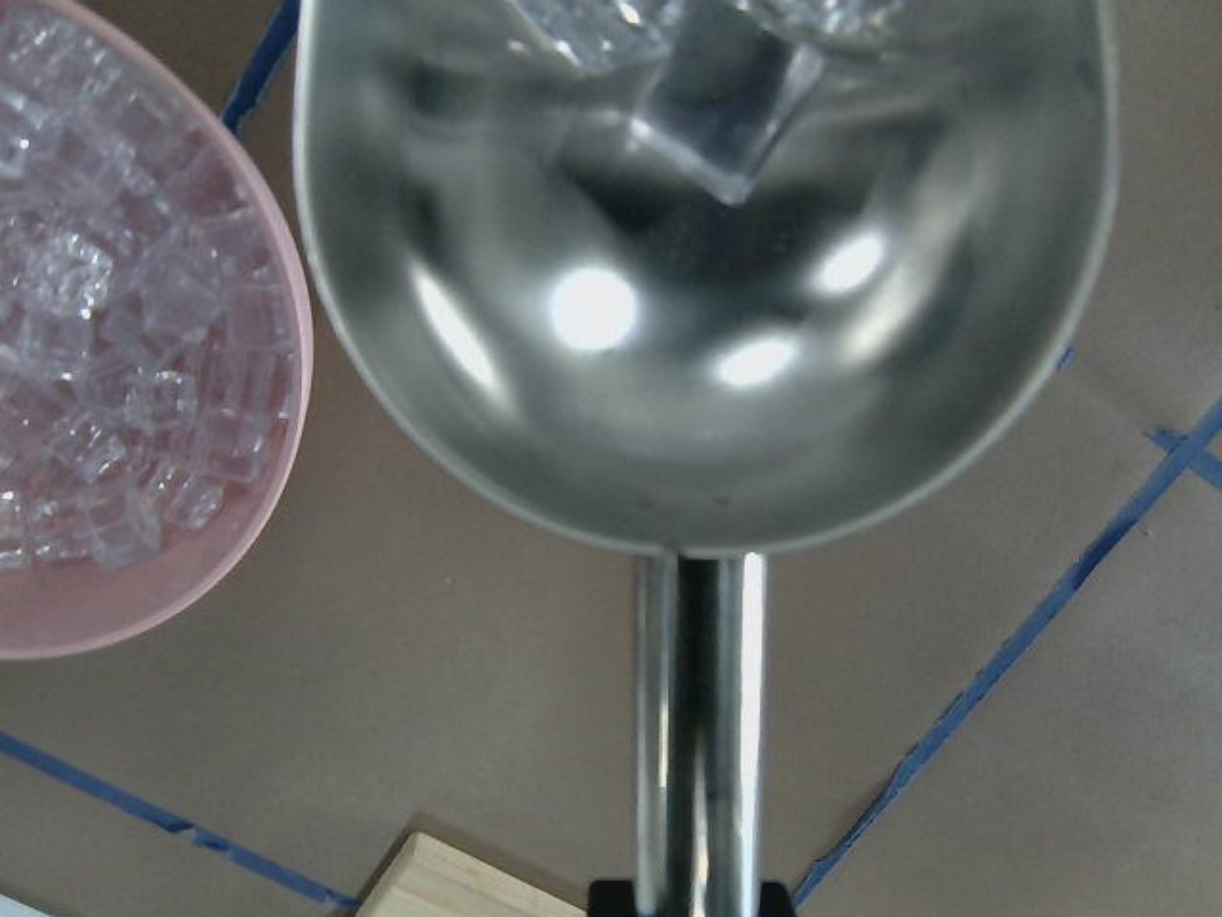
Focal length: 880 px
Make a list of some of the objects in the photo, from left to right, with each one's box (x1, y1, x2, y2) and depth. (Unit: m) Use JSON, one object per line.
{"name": "pink bowl", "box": [0, 0, 313, 659], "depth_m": 0.291}
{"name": "clear plastic cube", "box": [0, 489, 31, 571], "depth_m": 0.301}
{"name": "clear plastic cube", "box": [19, 311, 94, 380], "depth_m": 0.279}
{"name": "clear plastic cube", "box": [25, 224, 115, 317], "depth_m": 0.276}
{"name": "clear plastic cube", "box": [27, 497, 90, 564], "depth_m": 0.302}
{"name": "clear plastic cube", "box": [48, 413, 128, 483], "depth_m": 0.298}
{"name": "clear plastic cube", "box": [80, 487, 160, 571], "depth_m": 0.298}
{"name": "clear plastic cube", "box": [124, 369, 199, 434], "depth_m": 0.295}
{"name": "clear plastic cube", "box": [141, 252, 225, 342], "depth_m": 0.282}
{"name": "clear plastic cube", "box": [162, 474, 225, 531], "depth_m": 0.298}
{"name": "clear plastic cube", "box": [166, 147, 248, 218], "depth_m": 0.269}
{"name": "clear plastic cube", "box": [189, 407, 273, 483], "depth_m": 0.297}
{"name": "clear plastic cube", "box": [189, 206, 273, 281], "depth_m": 0.277}
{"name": "clear plastic cube", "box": [223, 285, 294, 353], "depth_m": 0.281}
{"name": "clear plastic cube", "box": [632, 0, 825, 204], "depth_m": 0.143}

